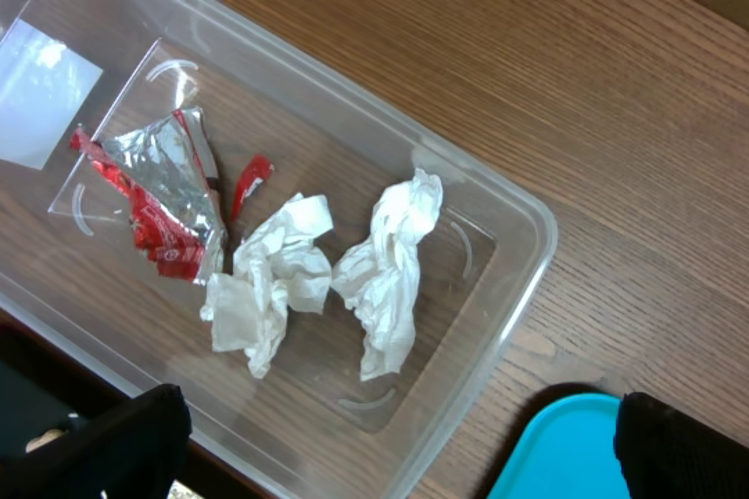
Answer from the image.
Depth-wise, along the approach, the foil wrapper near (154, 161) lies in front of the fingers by 23.4cm.
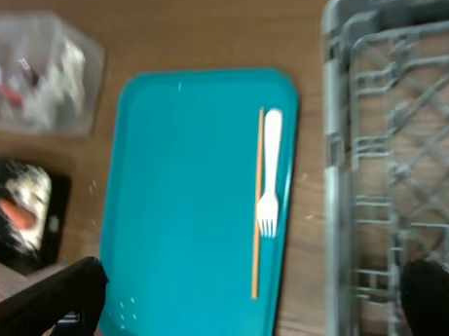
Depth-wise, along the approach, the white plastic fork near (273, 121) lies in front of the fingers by 31.1cm.
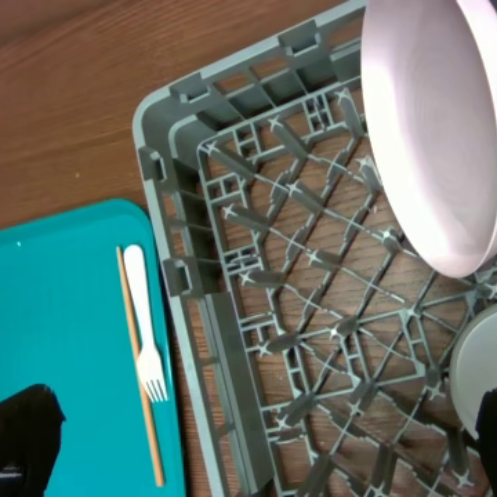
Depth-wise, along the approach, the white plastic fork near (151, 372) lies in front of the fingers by 27.4cm.
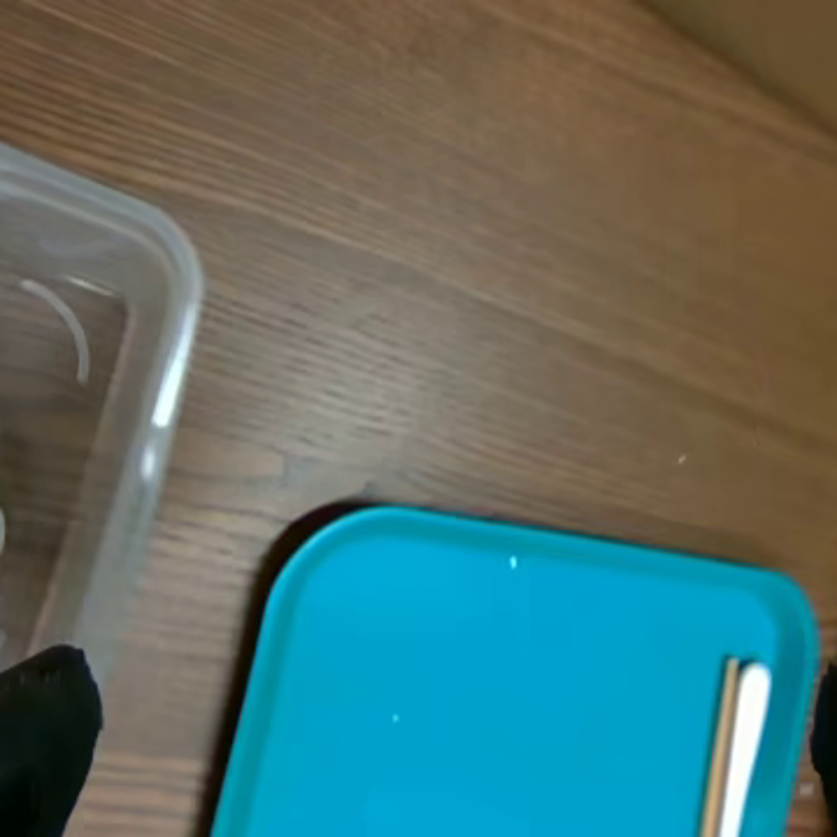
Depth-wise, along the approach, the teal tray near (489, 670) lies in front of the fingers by 18.6cm.
